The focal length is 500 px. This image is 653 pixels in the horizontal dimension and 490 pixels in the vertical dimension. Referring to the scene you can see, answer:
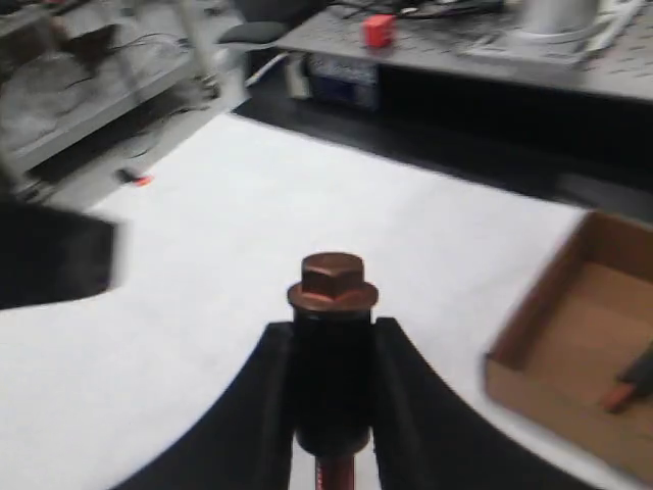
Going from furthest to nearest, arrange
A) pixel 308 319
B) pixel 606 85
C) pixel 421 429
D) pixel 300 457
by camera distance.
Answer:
pixel 606 85 → pixel 300 457 → pixel 308 319 → pixel 421 429

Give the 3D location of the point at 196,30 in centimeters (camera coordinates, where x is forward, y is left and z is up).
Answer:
(204.5, 54.6, 78.5)

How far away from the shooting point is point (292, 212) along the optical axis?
54.0 centimetres

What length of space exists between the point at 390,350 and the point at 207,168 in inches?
22.86

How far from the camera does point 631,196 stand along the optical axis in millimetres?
444

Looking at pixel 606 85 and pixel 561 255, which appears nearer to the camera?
pixel 561 255

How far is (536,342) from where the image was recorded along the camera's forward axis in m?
0.362

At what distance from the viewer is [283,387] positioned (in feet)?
0.326

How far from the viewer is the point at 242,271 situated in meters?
0.492

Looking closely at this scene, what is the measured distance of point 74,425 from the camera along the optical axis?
41.0 cm

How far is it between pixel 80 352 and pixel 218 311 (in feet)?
0.445

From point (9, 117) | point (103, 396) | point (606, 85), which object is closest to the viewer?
point (103, 396)

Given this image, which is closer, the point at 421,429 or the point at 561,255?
the point at 421,429

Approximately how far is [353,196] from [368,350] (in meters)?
0.432

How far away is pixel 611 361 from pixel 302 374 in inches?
12.14

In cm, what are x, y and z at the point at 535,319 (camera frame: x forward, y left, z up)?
(37.0, -15.0, -7.0)

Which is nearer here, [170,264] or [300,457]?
[300,457]

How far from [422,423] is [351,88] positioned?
2.297 ft

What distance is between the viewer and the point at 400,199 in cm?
51.1

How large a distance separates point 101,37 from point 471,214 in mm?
1764

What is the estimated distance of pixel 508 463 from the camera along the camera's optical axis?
6.8cm

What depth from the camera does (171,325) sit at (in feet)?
1.519

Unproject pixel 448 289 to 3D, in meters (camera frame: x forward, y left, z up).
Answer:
(0.414, -0.097, -0.055)
